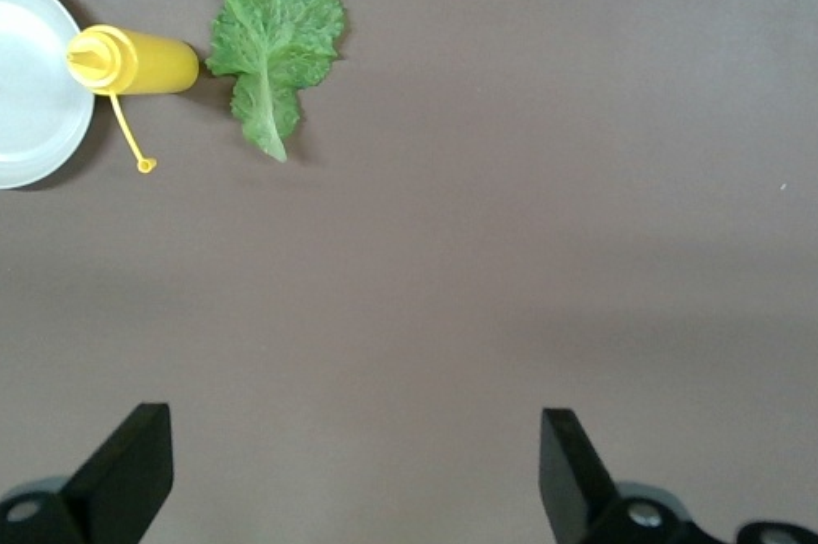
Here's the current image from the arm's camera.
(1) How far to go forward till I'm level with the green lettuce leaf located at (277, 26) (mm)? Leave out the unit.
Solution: 405
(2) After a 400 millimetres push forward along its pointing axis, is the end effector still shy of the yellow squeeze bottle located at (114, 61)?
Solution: no
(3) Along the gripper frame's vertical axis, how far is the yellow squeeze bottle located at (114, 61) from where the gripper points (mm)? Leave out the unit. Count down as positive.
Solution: -118
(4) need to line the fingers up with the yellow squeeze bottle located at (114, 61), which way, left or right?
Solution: left
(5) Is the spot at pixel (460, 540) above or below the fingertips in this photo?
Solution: below
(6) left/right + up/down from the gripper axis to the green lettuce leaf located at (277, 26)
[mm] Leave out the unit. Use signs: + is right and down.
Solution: [-94, -159]
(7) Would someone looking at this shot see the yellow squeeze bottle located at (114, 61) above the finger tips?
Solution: yes
